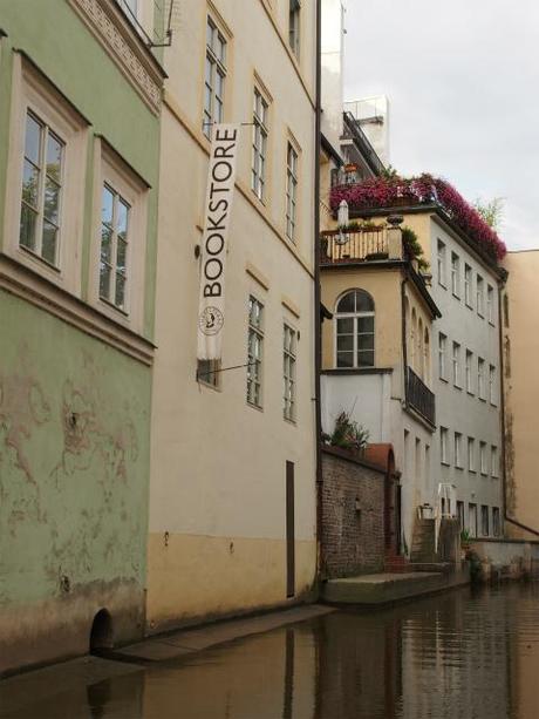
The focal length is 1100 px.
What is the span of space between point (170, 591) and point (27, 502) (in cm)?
385

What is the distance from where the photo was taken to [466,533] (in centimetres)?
3647

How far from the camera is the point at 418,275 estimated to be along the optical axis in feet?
106

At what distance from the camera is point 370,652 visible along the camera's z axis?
11.9 metres

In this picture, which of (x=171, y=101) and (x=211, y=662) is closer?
(x=211, y=662)

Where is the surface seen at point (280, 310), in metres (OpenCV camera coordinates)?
(0.19, -0.83, 18.58)

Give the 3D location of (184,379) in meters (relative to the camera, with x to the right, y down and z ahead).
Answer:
(-1.03, 0.24, 13.27)

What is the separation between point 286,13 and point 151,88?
8197 millimetres

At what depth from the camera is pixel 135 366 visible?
11680 millimetres

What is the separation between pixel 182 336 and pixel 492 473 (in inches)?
1342

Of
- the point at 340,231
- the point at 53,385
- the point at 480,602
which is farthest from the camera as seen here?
the point at 340,231

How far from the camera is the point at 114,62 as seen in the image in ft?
37.0

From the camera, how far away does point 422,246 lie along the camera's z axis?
123 feet

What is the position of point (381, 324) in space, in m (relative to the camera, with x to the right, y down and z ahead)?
(3.06, -0.96, 29.97)

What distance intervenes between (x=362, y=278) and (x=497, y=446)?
18394 mm

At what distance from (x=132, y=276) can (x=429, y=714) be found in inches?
237

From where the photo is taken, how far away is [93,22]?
1066cm

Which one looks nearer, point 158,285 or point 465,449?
point 158,285

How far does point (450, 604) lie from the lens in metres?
21.7

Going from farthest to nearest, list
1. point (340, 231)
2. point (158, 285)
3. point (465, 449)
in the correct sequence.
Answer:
point (465, 449) > point (340, 231) > point (158, 285)

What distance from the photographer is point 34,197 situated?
31.2ft

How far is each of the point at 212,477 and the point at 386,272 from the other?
16.8 m

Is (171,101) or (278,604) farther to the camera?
(278,604)
